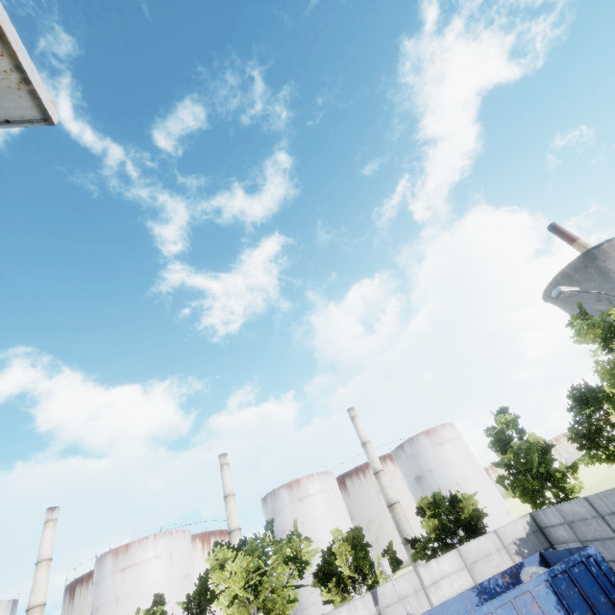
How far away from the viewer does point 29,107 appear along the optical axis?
183 centimetres

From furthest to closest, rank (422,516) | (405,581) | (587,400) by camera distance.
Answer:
(422,516) → (587,400) → (405,581)

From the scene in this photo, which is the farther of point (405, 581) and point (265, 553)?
point (265, 553)

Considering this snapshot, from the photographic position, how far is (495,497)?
47781 millimetres

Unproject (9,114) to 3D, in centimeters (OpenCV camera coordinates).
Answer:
(-178, -115, 183)

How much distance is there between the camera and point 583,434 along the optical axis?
18.8 metres

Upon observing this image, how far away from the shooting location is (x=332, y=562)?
844 inches

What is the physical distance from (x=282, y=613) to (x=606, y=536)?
1948cm

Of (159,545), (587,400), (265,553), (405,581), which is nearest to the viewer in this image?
(405,581)

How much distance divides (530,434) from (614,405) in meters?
7.35

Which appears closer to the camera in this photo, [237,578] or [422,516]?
[237,578]

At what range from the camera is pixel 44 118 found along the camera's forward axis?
188cm

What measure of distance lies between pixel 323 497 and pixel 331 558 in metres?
28.2

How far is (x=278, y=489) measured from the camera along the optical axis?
159 feet

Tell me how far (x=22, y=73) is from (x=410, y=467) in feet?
203

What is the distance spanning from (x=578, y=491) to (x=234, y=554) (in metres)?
23.6

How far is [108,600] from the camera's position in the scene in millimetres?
39625

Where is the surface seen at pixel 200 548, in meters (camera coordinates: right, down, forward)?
(-27.05, 60.77, 77.62)

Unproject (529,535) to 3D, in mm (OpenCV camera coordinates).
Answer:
(14457, 14832, 19984)

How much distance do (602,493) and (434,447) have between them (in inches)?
1558

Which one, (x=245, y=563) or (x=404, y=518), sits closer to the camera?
(x=245, y=563)

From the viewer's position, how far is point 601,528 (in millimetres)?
16219

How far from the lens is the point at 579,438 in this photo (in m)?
18.5
